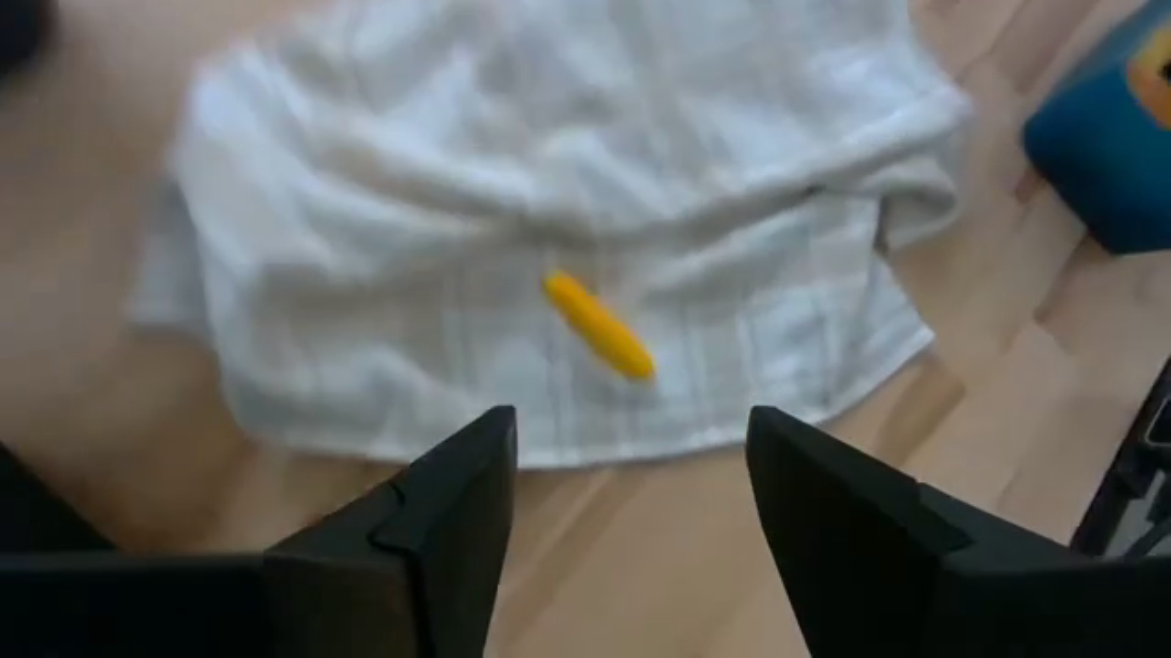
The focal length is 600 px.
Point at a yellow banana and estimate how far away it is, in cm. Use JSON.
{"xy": [599, 328], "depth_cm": 27.3}
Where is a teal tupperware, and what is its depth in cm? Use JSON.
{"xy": [1117, 127], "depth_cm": 33.4}
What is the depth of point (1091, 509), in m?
0.347
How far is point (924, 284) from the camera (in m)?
0.346
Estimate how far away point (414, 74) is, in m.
0.263
